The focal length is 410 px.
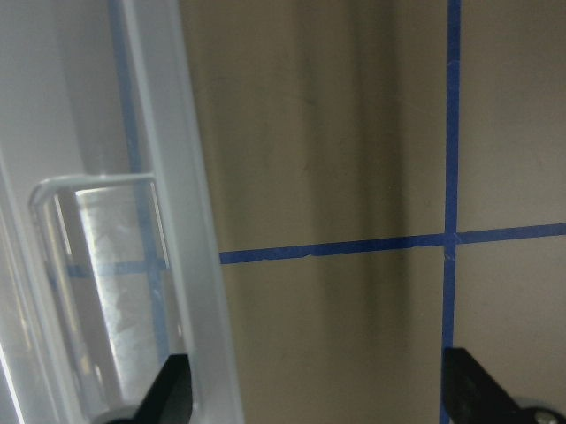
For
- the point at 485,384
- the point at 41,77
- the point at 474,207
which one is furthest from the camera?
the point at 474,207

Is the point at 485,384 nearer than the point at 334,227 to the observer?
Yes

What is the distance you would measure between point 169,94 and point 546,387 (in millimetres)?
410

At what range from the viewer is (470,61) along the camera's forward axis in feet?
0.996

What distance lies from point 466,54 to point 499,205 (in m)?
0.121

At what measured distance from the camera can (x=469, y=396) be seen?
0.407 feet

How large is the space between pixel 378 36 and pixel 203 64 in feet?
0.414

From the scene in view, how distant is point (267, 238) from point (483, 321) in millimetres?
200

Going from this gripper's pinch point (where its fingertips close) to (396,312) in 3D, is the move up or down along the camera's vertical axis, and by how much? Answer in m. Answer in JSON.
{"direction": "down", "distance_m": 0.026}

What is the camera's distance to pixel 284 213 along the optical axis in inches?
12.55

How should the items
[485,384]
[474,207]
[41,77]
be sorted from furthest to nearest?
1. [474,207]
2. [41,77]
3. [485,384]

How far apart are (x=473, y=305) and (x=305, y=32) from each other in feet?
0.848

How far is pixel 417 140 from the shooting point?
0.314 meters

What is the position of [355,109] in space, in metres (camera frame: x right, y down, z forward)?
(0.053, -0.077, 0.305)

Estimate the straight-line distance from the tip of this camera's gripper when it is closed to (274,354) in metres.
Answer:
0.195

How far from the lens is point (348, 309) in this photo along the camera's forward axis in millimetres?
340

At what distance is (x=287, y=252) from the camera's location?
12.82 inches

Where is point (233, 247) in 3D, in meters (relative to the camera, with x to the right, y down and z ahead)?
(-0.041, 0.028, 0.322)

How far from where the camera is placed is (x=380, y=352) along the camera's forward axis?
35.1 centimetres

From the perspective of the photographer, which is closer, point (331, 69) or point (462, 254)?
point (331, 69)

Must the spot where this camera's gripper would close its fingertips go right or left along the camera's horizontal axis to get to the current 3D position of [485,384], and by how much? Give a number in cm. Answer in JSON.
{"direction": "right", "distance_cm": 4.6}

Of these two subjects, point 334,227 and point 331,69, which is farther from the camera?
point 334,227

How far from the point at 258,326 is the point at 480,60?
0.877ft

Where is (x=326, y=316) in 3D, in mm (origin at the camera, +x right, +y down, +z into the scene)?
(35, 87, 340)

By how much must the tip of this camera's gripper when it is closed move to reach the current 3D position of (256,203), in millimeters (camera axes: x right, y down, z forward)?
(-34, -64, 155)

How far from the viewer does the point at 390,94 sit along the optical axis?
30.5cm

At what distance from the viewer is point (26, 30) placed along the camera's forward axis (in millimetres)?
277
